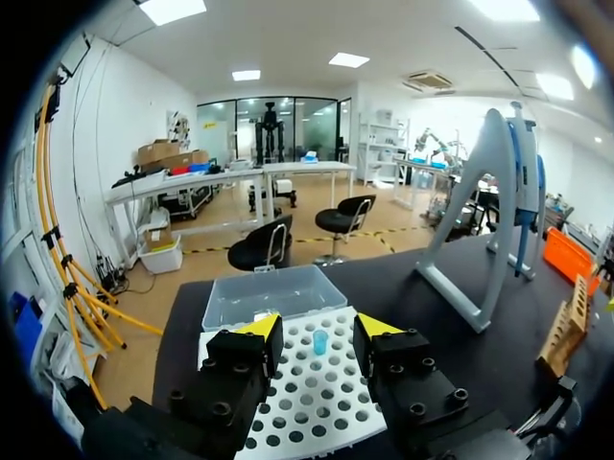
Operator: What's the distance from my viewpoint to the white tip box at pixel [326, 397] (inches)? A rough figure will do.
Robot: 4 inches
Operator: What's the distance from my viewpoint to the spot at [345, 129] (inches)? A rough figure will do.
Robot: 202 inches
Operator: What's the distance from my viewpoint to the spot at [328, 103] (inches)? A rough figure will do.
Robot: 192 inches
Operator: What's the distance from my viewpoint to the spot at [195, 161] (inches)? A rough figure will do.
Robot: 90 inches
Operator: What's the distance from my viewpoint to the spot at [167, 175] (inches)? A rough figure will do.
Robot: 53 inches
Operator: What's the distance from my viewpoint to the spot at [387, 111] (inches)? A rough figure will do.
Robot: 151 inches
